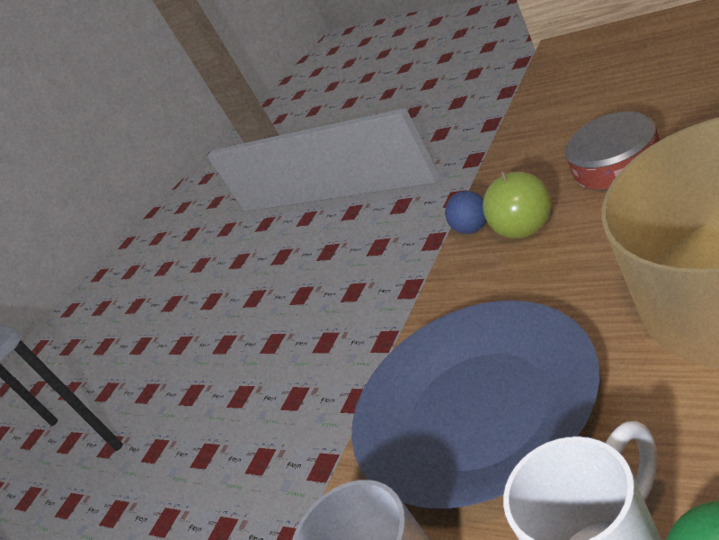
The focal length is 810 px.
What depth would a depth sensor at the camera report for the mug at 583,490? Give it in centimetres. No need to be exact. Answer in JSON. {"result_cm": 48}
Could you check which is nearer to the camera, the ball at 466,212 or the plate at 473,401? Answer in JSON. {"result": "plate"}
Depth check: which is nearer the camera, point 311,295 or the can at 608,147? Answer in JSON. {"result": "can at 608,147"}
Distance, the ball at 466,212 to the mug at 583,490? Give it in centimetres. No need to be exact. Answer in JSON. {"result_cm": 35}
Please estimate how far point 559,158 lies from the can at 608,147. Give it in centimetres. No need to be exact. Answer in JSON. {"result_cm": 9}
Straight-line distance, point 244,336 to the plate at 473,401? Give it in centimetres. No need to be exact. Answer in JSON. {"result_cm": 182}
